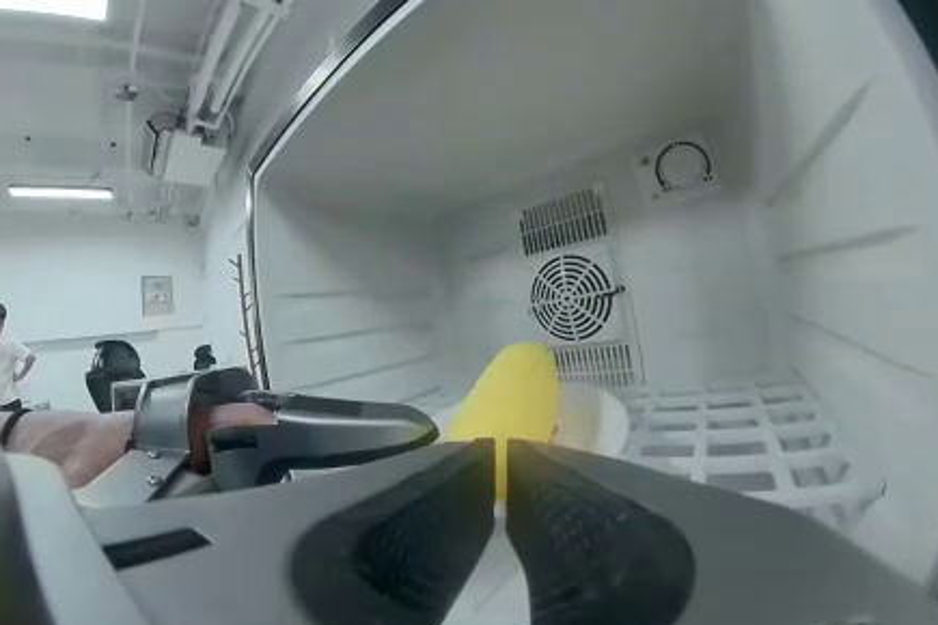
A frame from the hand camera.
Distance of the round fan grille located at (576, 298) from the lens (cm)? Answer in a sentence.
The estimated depth of the round fan grille located at (576, 298) from the camera is 29.5 cm.
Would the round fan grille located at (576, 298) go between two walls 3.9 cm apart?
No.
